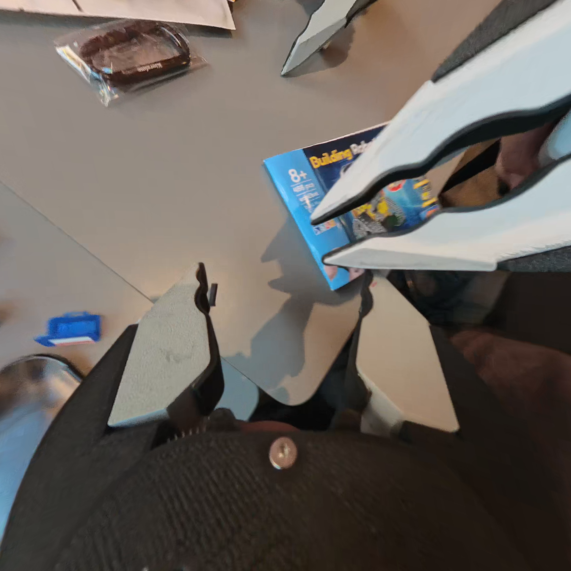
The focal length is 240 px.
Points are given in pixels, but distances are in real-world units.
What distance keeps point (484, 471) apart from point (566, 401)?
0.858ft

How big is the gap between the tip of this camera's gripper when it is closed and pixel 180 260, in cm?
8.0

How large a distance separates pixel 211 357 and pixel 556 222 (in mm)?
112

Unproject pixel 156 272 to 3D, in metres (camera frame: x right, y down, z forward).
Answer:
(-0.091, -0.009, 0.169)

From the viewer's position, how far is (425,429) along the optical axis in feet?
0.189

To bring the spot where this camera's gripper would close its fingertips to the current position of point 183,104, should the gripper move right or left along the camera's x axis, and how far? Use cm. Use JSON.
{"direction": "left", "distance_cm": 8.0}

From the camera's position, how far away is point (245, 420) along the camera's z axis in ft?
0.840

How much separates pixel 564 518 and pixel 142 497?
0.276 metres

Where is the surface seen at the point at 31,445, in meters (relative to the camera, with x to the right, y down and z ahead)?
(-0.195, 0.123, 0.184)

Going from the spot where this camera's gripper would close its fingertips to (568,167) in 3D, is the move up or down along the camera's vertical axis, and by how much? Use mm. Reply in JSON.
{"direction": "up", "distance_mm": 19}

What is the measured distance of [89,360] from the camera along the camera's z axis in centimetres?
21.2

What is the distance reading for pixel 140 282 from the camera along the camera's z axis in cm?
16.5

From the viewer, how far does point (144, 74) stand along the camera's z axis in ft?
0.568

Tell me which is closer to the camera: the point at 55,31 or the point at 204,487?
the point at 204,487

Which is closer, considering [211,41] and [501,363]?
[211,41]

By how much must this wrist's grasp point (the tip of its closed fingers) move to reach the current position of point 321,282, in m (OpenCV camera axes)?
(0.033, 0.012, 0.067)

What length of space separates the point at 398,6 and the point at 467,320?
54.0 centimetres

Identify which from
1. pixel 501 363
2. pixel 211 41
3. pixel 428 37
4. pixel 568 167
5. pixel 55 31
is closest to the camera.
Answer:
pixel 568 167

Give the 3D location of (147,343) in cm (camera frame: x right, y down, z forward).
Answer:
(-4.6, 1.9, 7.9)

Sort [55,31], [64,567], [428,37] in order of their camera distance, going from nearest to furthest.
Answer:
[64,567]
[55,31]
[428,37]

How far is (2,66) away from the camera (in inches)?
5.78

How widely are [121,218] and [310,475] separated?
186mm

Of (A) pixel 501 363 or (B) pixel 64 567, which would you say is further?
(A) pixel 501 363

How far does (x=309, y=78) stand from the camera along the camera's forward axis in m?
0.240

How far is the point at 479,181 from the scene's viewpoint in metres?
1.660

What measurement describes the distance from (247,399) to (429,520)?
243 millimetres

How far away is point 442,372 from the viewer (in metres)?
0.071
